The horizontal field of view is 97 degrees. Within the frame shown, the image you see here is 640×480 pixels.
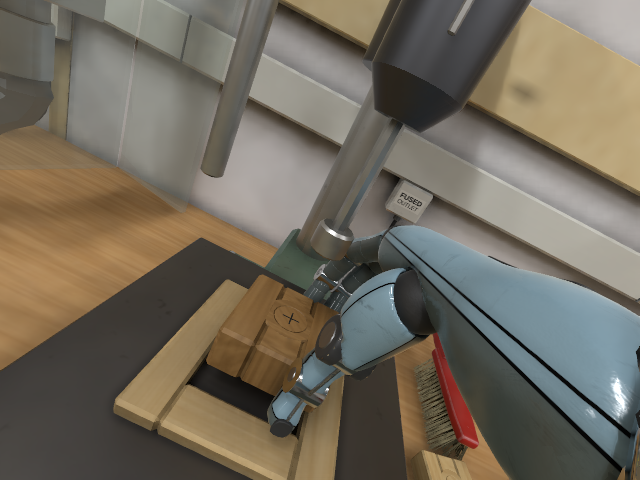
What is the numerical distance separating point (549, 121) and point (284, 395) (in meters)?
0.598

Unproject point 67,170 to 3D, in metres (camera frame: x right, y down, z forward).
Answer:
(-0.514, -0.141, 0.573)

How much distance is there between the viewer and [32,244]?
0.395 metres

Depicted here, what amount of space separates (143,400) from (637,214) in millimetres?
810

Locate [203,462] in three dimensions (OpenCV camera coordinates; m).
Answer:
(-0.060, 0.115, 0.146)

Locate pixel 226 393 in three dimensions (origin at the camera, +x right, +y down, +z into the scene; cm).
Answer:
(-6.0, 9.8, 18.0)

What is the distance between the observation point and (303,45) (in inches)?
20.52

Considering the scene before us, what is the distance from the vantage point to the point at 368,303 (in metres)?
0.110

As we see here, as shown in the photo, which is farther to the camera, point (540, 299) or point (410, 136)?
point (410, 136)

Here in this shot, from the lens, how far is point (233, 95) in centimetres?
13.1

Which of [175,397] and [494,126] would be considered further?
[494,126]

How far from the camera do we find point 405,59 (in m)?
0.103

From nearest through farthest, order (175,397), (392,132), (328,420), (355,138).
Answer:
(392,132) < (175,397) < (328,420) < (355,138)

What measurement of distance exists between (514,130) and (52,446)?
68.4 centimetres

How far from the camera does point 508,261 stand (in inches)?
24.02

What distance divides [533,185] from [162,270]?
64.3 cm

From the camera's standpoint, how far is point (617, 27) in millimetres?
443

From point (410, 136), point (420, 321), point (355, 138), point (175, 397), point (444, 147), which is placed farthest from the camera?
point (444, 147)

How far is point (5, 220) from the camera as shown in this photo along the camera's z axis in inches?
16.08

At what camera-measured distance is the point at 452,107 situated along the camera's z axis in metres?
0.112

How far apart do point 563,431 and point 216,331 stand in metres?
0.196

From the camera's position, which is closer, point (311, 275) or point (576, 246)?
point (311, 275)

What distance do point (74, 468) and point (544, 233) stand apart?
0.688m
